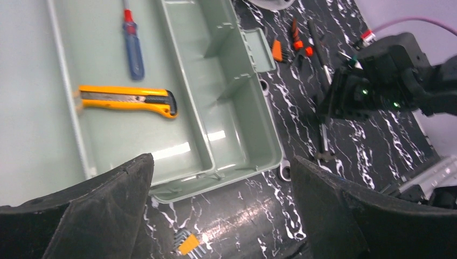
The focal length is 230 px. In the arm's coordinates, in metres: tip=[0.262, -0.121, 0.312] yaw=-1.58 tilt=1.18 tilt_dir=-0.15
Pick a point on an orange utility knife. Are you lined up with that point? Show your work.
Orange utility knife: pixel (126, 98)
Spot straight below the gripper: (184, 177)
Gap right in the picture ≈ -0.075 m
Gap up in the picture ≈ 0.098 m
Picture right, in the arm's axes = (cos(yaw), sin(yaw)) = (cos(-1.58), sin(-1.58)) = (-0.009, -1.000)
Picture up, in the arm's axes = (-sin(yaw), cos(yaw)) = (1.000, -0.009)
Move = gap right * picture right + gap up * picture up = -0.075 * (-0.009, -1.000) + 0.098 * (1.000, -0.009) = (0.099, 0.074) m
New position = tip + move = (0.262, -0.121) + (0.099, 0.074) = (0.361, -0.047) m
Distance to move = sqrt(0.099^2 + 0.074^2) = 0.124 m
Lined up (within 0.02 m)? 0.124 >= 0.02, so no
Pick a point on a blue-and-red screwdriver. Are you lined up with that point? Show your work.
Blue-and-red screwdriver: pixel (132, 48)
Spot straight below the gripper: (184, 177)
Gap right in the picture ≈ -0.077 m
Gap up in the picture ≈ 0.170 m
Picture right, in the arm's axes = (cos(yaw), sin(yaw)) = (cos(-1.58), sin(-1.58)) = (-0.009, -1.000)
Picture up, in the arm's axes = (-sin(yaw), cos(yaw)) = (1.000, -0.009)
Move = gap right * picture right + gap up * picture up = -0.077 * (-0.009, -1.000) + 0.170 * (1.000, -0.009) = (0.171, 0.075) m
New position = tip + move = (0.262, -0.121) + (0.171, 0.075) = (0.433, -0.046) m
Distance to move = sqrt(0.171^2 + 0.075^2) = 0.187 m
Lined up (within 0.02 m)? 0.187 >= 0.02, so no
